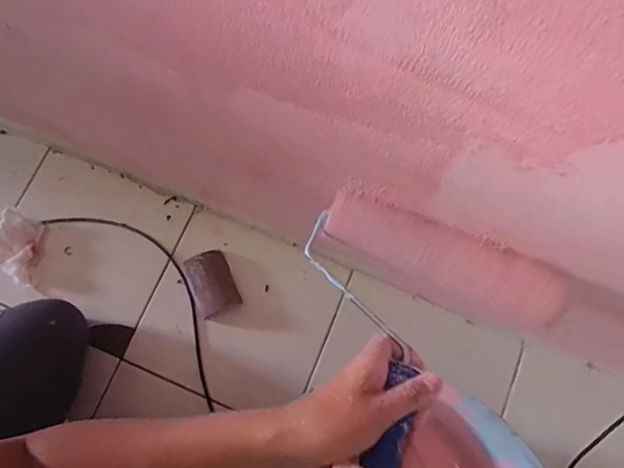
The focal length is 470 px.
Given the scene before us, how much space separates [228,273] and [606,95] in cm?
64.8

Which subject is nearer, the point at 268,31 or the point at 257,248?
the point at 268,31

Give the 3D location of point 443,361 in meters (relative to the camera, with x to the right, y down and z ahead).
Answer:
(0.221, 0.216, 0.806)

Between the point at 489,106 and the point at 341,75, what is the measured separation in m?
0.090

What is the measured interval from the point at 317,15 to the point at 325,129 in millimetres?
127

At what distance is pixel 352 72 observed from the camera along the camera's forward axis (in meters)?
0.289

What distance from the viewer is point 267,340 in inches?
31.23

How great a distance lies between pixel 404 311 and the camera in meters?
0.814

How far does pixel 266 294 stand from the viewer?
804 millimetres

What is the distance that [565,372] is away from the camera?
2.534 ft

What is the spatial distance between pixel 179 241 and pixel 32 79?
0.480m

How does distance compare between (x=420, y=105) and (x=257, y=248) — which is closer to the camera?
(x=420, y=105)

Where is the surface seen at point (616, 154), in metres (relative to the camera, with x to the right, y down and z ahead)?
(0.344, -0.090, 0.546)

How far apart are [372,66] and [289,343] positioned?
59.4 cm

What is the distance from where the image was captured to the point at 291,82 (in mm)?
329

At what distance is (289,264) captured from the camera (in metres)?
0.808

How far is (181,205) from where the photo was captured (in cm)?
84.9

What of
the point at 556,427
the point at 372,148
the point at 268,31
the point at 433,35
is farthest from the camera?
the point at 556,427

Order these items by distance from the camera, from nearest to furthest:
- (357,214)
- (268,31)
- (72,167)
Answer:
(268,31) < (357,214) < (72,167)

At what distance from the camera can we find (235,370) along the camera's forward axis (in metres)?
0.779

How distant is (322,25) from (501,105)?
109 mm

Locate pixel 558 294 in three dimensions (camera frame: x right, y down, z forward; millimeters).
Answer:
(224, 55, 437)

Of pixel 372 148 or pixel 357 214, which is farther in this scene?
pixel 357 214
